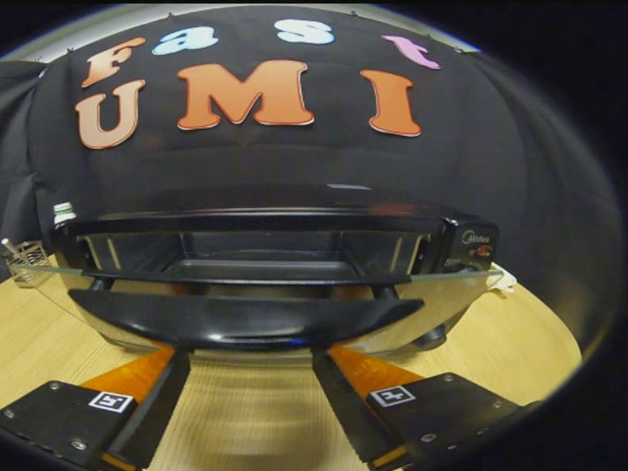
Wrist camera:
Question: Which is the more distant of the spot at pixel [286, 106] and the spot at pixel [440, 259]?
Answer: The spot at pixel [286, 106]

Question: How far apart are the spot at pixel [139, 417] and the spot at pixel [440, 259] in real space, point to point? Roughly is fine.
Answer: 20 cm

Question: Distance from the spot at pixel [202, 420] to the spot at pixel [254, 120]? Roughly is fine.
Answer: 72 cm

